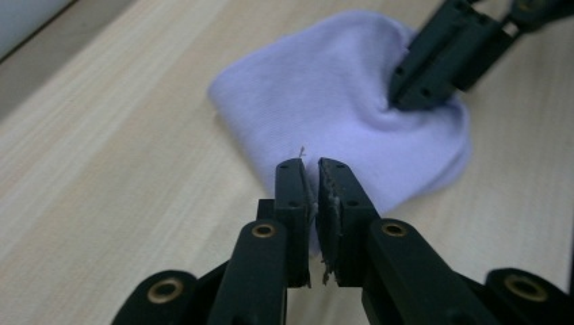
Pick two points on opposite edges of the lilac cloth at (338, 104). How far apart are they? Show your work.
Real size ≈ 7.4 cm
Edge pixels: (295, 34), (399, 204)
Apparent size = √((399 − 295)² + (204 − 34)²) = 199 px
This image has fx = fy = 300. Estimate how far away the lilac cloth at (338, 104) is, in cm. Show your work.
Distance from the camera = focal length × real size / apparent size = 300 × 7.4 / 199 = 11.2 cm
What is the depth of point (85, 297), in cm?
10.7
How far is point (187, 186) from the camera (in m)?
0.125
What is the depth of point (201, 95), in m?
0.144
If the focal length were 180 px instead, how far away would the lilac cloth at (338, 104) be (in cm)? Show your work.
Distance from the camera = focal length × real size / apparent size = 180 × 7.4 / 199 = 6.7 cm
